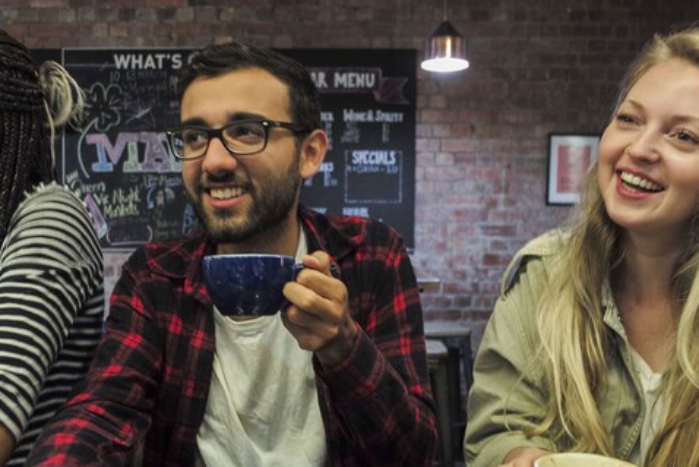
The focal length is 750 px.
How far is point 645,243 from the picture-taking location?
54.7 inches

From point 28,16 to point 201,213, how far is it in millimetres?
3718

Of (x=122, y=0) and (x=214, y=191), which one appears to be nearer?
(x=214, y=191)

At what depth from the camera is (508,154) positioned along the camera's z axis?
476 centimetres

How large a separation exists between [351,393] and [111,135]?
3.72 metres

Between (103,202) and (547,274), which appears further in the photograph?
(103,202)

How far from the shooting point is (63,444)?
3.30 ft

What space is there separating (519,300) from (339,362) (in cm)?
43

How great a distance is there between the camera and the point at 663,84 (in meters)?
1.34

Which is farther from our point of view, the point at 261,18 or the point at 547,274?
the point at 261,18

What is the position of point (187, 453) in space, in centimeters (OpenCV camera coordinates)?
(-32, 43, 142)

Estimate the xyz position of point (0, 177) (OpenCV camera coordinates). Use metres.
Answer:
(-0.68, -0.11, 1.40)

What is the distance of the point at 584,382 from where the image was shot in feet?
4.19

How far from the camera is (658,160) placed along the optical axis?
130 centimetres

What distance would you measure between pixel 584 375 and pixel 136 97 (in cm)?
382

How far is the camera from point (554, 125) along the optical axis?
15.7 ft

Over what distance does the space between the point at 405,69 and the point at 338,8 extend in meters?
0.56

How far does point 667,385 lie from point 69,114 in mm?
1266

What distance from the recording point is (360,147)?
4.66 m

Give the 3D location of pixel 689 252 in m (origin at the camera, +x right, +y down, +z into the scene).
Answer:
(0.60, 0.03, 1.39)

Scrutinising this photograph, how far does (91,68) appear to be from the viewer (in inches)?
178
